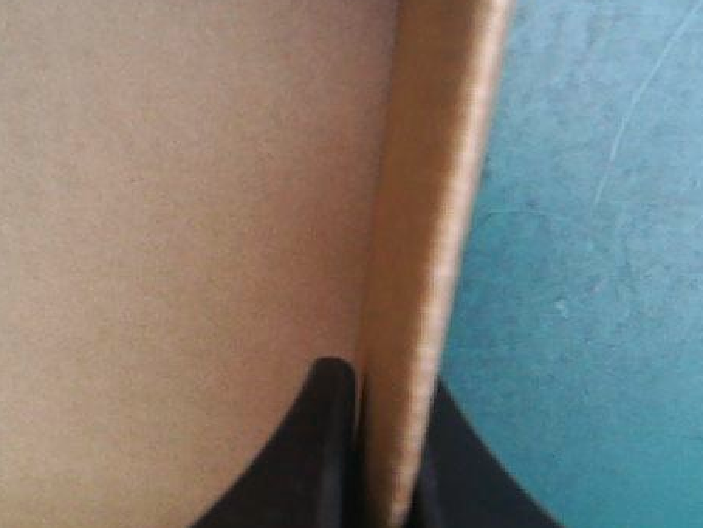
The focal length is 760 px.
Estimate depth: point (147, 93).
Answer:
That's 17.1 cm.
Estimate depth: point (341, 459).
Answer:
That's 9.1 cm.
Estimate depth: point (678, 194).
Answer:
That's 17.9 cm.
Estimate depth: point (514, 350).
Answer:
That's 19.1 cm.
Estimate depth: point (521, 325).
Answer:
That's 18.9 cm.
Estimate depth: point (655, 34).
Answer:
That's 17.0 cm.
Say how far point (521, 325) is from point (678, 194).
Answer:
The distance is about 4.8 cm.
